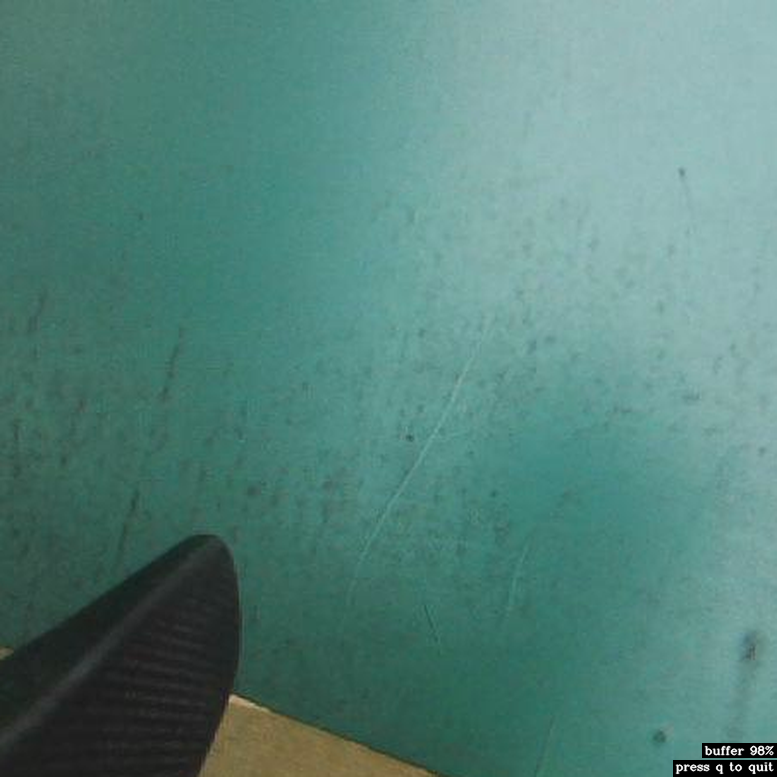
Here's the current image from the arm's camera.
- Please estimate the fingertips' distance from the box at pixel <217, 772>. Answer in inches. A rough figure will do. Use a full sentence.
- The gap from the gripper tips to the box at pixel <217, 772> is around 7 inches.
